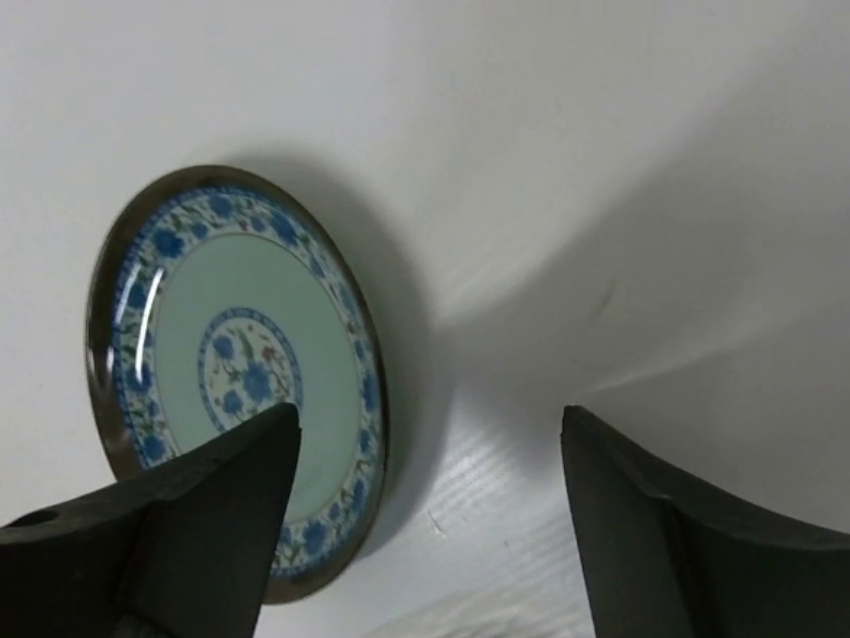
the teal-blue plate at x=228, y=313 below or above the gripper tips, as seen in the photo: above
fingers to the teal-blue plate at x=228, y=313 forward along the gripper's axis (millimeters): 57
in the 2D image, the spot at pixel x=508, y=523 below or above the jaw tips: below
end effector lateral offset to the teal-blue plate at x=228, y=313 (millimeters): left 73
